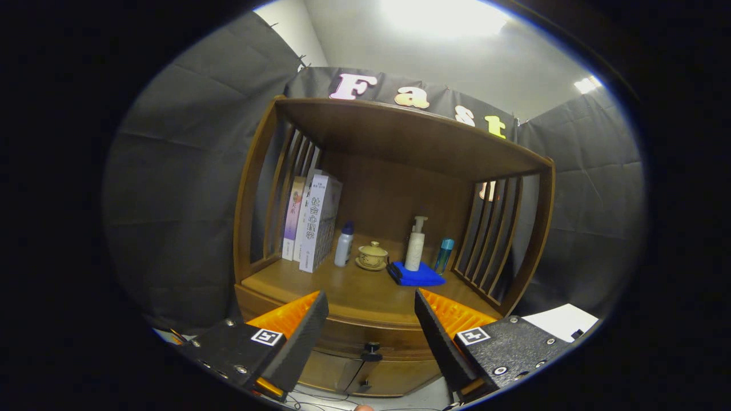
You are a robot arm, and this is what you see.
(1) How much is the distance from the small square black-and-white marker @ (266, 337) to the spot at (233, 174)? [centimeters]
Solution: around 93.4 cm
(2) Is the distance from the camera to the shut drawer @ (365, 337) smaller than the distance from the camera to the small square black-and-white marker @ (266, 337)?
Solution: no
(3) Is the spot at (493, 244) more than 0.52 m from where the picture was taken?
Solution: no
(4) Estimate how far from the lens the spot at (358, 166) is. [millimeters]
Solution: around 584 mm
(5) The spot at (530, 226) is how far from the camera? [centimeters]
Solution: around 82.3 cm
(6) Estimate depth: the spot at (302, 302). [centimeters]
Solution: around 11.6 cm
